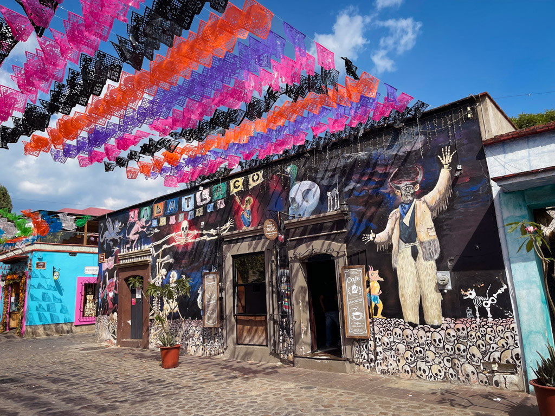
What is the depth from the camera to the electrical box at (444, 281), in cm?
700.8
